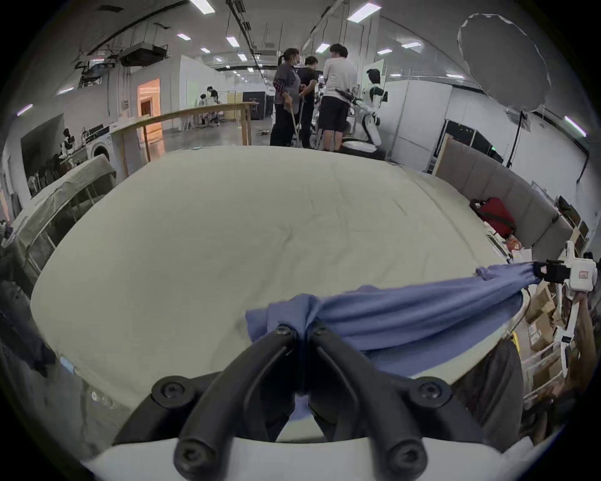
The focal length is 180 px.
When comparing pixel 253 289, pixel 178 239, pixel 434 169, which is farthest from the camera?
pixel 434 169

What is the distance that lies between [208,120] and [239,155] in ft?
19.449

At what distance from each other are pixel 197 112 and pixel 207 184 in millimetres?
1455

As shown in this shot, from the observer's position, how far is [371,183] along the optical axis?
63.7 centimetres

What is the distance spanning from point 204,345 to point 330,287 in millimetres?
193

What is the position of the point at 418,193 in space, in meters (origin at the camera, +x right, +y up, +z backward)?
(0.522, 0.210, -0.661)

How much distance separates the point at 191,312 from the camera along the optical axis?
0.204 metres

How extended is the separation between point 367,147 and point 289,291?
2604mm

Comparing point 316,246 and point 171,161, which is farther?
point 171,161

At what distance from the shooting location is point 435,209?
0.569 m

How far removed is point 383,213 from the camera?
462 mm

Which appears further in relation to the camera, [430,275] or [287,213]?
[287,213]

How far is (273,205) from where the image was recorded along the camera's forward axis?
42.5cm

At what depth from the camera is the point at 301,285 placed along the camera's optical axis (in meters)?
0.260

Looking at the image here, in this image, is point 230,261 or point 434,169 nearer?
point 230,261

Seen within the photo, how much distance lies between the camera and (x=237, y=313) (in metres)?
0.215

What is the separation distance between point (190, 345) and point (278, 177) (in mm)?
535

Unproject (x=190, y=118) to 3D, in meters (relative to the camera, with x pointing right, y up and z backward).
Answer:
(-3.778, 4.192, -4.354)

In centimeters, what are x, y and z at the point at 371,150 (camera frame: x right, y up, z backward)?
(100.3, 129.6, -220.7)

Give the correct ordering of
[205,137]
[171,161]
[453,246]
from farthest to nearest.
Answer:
[205,137]
[171,161]
[453,246]

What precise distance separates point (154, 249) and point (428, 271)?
0.564 metres

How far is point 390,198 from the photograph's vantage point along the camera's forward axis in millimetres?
560

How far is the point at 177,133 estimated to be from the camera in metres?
4.409
